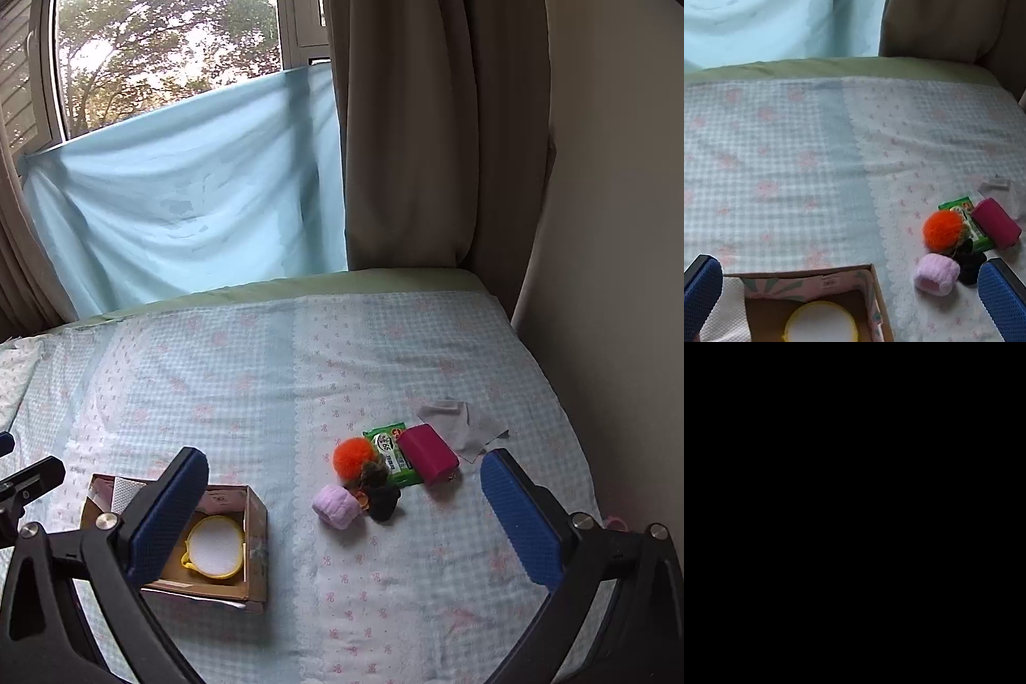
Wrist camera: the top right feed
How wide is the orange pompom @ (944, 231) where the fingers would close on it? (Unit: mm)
approximately 82mm
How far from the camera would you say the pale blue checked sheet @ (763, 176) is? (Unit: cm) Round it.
approximately 59cm
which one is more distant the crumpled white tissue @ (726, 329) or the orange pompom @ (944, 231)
the orange pompom
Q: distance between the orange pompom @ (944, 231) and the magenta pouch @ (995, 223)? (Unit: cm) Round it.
approximately 12cm
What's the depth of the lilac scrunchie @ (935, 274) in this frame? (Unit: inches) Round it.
approximately 18in
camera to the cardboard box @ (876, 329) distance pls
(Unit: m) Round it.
approximately 0.39m
